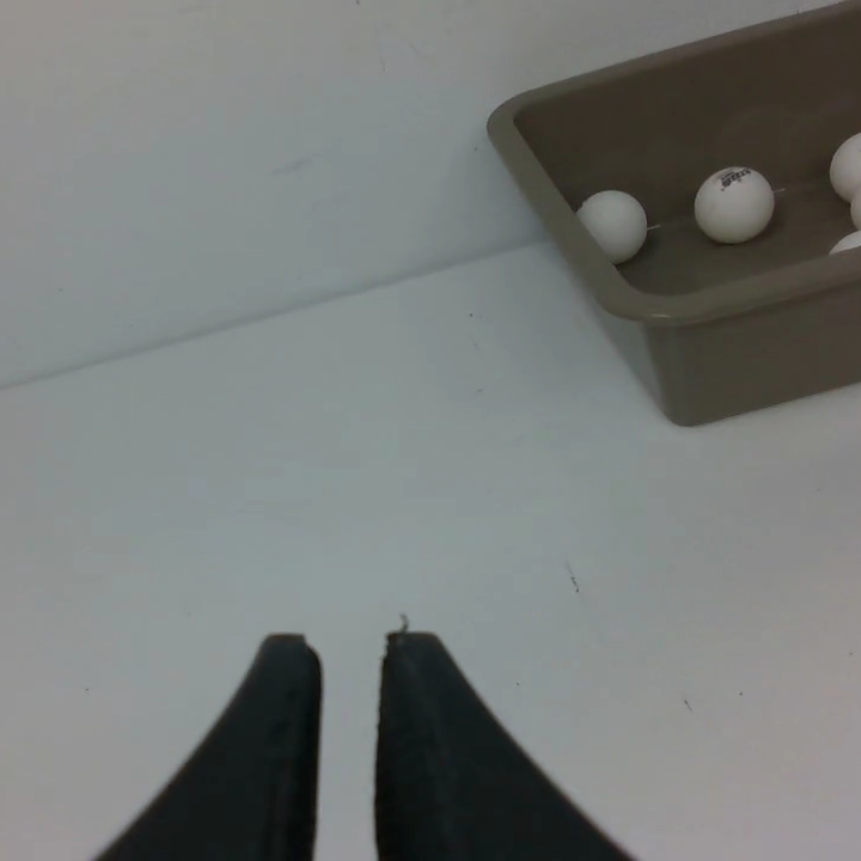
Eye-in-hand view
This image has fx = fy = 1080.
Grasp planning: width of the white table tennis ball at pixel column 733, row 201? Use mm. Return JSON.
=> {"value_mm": 40}
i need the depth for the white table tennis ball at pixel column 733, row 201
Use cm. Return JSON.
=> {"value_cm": 56.8}
